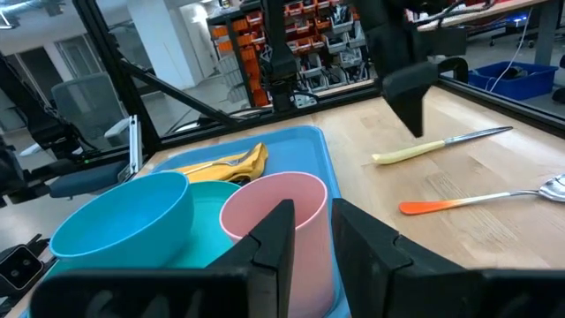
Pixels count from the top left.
> Is the handle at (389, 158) the wrong answer to 'which is more to the right in this image, the handle or the pink cup?'
Format: JSON
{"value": "no"}
> Suppose the handle moved straight down the image without any sideways drift. Would it end up in the right half of the frame? Format: JSON
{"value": "yes"}
